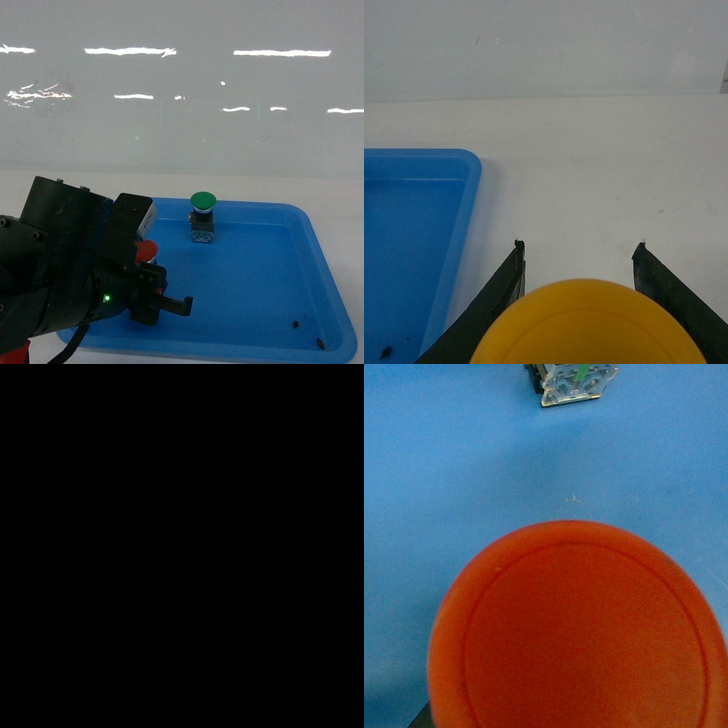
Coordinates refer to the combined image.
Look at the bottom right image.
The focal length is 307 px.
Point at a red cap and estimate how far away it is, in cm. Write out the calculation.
Position in the image: (581, 628)
Endpoints: (435, 623), (718, 623)
Apparent span = 718 - 435 = 283 px
True span: about 6.0 cm
Depth = focal length * true span / apparent span = 307 * 6.0 / 283 = 6.5 cm
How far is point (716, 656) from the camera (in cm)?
6.1
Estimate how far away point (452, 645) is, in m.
0.06
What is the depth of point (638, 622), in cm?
6.3
